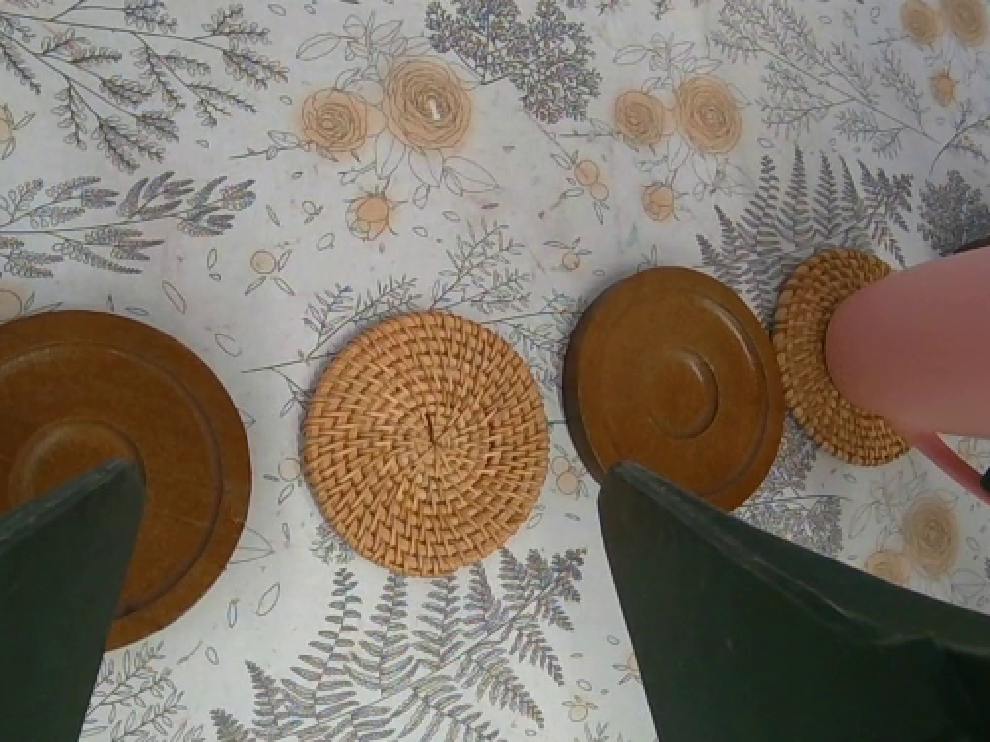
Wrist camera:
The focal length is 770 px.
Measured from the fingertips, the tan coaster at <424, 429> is 14 centimetres away.
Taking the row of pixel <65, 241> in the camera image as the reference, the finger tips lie below it.
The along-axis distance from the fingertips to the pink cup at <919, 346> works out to 13 centimetres.
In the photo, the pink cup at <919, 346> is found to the right of the gripper.
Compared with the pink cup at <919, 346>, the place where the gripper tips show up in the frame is lower.
